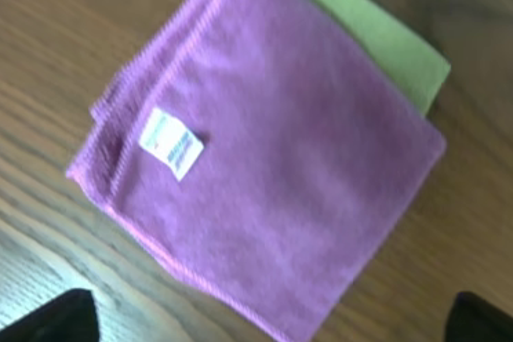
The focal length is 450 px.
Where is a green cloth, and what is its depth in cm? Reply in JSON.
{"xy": [400, 51], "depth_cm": 25.8}
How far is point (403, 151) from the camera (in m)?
0.223
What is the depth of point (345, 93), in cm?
22.4
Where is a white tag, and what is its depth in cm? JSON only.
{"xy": [168, 139], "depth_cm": 22.1}
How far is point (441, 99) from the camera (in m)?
0.286
